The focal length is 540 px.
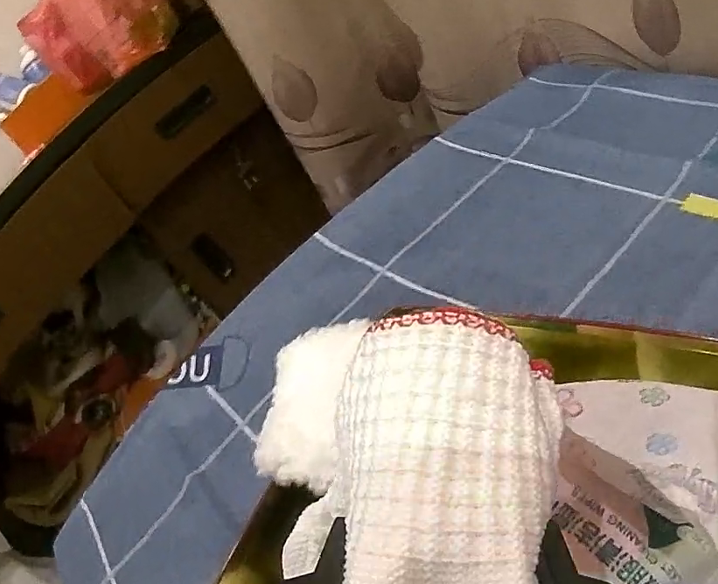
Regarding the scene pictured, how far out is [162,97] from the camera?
706 mm

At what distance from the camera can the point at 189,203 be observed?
31.55 inches

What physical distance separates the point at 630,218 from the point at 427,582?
259 mm

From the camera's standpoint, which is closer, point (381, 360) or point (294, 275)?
point (381, 360)

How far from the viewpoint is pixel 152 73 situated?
2.265 ft

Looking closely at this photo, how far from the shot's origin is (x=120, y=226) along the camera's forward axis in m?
0.718

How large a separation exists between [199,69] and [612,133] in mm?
598

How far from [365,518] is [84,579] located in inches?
11.45

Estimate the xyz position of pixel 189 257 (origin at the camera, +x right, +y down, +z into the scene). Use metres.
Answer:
(-0.272, -0.062, 0.837)

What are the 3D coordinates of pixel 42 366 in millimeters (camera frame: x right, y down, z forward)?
(-621, 111, 915)

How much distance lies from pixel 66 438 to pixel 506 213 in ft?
3.015

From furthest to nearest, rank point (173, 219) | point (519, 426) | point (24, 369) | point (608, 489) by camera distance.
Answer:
point (24, 369), point (173, 219), point (608, 489), point (519, 426)

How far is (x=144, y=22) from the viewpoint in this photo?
650 mm

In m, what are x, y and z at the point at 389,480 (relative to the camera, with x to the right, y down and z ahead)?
(0.005, 0.032, 0.087)

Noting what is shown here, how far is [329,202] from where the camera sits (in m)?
0.737

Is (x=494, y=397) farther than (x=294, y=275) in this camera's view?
No

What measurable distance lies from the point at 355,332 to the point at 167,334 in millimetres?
913

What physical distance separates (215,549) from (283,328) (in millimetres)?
144

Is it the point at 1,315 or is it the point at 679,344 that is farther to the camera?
the point at 1,315

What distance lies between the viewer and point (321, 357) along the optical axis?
17.1cm

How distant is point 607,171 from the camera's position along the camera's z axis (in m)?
0.314

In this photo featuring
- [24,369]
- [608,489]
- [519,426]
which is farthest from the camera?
[24,369]

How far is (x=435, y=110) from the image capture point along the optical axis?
1.934 feet
